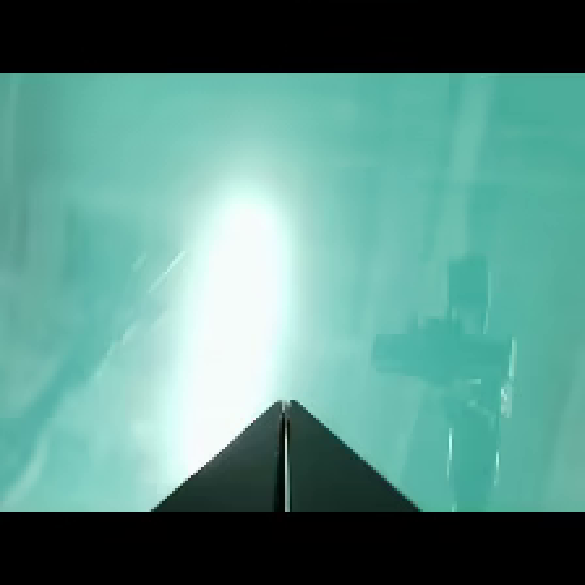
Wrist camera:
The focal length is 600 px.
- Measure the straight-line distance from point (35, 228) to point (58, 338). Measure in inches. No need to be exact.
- I get 3in.
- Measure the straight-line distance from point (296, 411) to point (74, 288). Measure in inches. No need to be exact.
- I get 10in.
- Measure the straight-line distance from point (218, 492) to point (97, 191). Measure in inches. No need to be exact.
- I get 11in.
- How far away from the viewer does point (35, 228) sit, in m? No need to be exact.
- Point (35, 228) sits about 0.37m away.
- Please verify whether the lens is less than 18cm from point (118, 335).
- No.
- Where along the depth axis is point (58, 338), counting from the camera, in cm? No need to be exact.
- Roughly 37cm.
